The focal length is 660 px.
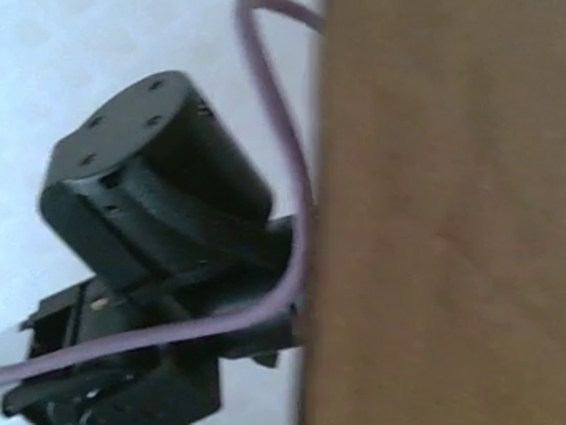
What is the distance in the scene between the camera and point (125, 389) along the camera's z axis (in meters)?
0.269

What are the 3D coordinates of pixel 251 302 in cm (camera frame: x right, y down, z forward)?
(-1.2, 3.6, 26.1)

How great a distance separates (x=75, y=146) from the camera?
0.807ft

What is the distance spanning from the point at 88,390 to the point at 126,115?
0.114 m

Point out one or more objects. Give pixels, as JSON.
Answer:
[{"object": "raised panel", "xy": [478, 273]}]

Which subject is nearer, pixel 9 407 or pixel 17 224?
pixel 9 407

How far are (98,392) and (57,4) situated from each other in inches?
17.01

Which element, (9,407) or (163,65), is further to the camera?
(163,65)

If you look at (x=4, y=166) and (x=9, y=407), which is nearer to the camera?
(x=9, y=407)

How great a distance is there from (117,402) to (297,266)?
0.096m

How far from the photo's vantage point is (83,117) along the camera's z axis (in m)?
0.637

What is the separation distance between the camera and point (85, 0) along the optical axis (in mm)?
606

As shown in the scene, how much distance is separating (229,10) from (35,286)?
0.334 m

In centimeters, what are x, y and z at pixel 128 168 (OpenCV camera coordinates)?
(-5.0, -1.4, 22.1)

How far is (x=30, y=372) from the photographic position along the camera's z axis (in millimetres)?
281

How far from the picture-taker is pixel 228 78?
64.8cm

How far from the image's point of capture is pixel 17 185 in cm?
64.6

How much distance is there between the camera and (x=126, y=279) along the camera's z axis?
0.836 feet
